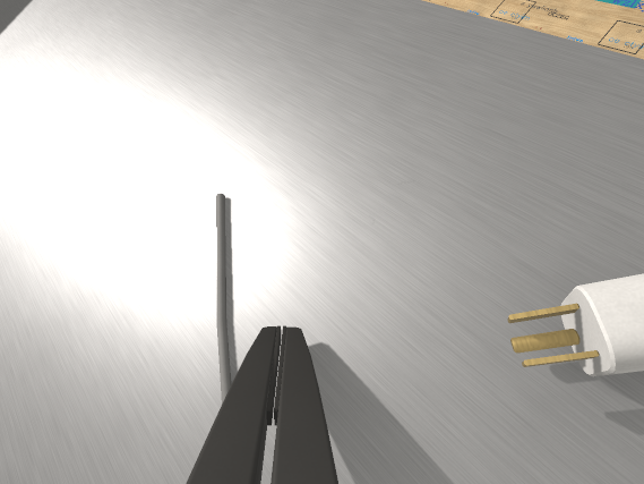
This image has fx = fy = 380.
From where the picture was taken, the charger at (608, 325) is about 10 centimetres away.
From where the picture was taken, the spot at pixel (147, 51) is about 29 centimetres away.
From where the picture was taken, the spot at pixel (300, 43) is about 23 centimetres away.
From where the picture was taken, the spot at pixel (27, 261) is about 24 centimetres away.
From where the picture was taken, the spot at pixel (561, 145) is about 15 centimetres away.
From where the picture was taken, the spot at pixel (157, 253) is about 21 centimetres away.
